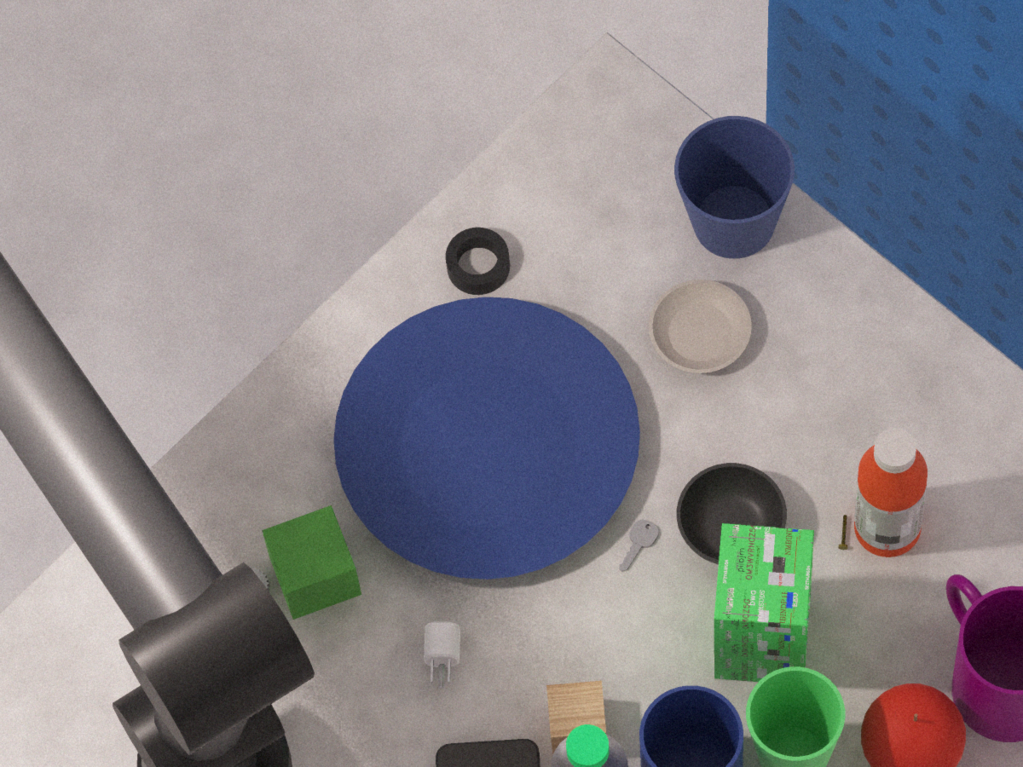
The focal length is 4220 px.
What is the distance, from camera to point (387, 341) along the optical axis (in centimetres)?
322.9

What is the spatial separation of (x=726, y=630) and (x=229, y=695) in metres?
0.53

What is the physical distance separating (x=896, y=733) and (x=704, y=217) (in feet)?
1.40

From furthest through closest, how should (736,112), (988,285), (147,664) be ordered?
1. (736,112)
2. (988,285)
3. (147,664)

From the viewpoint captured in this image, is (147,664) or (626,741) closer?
(147,664)

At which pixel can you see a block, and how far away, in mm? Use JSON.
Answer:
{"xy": [574, 708], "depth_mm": 3083}

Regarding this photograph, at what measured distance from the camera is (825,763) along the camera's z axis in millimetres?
3055

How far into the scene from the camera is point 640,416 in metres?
3.22

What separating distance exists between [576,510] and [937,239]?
0.69 meters

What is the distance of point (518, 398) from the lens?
3.22 meters

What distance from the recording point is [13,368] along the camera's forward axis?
2731mm

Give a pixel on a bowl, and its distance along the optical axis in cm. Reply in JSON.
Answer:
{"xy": [727, 505], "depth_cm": 318.1}

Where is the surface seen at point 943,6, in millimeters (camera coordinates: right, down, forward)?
(345, -302, 3374)

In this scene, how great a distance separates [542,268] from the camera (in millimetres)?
3272

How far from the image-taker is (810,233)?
3.27 meters

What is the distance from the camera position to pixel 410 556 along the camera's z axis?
3.16m

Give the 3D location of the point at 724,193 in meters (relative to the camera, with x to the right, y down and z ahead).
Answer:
(0.166, -0.148, 3.286)

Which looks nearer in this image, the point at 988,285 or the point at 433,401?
the point at 433,401

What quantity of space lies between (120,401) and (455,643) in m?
1.13
